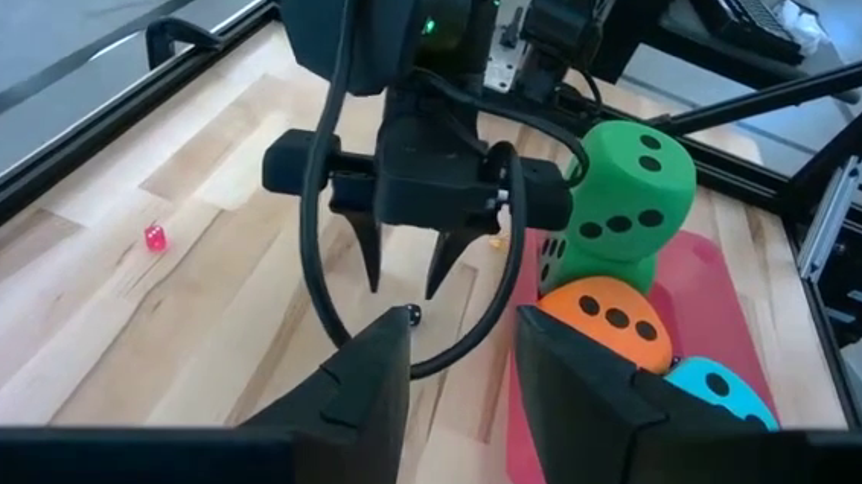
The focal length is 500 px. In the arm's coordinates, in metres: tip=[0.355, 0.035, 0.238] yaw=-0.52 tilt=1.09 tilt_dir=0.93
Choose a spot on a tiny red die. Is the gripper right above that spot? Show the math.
Tiny red die: pixel (156, 236)
Spot straight below the gripper: below the image
Gap right in the image ≈ -0.173 m
Gap up in the image ≈ 0.204 m
Image right, in the arm's axes = (cos(yaw), sin(yaw)) = (cos(-0.52), sin(-0.52)) = (0.868, -0.497)
Image up, in the arm's axes = (-sin(yaw), cos(yaw)) = (0.497, 0.868)
Move = gap right × image right + gap up × image up = -0.173 × (0.868, -0.497) + 0.204 × (0.497, 0.868) = (-0.049, 0.263) m
New position = tip + move = (0.355, 0.035) + (-0.049, 0.263) = (0.306, 0.298) m
Distance to move = √((-0.049)² + 0.263²) = 0.268 m
Lined up (within 0.02 m)? 0.268 ≥ 0.02, so no
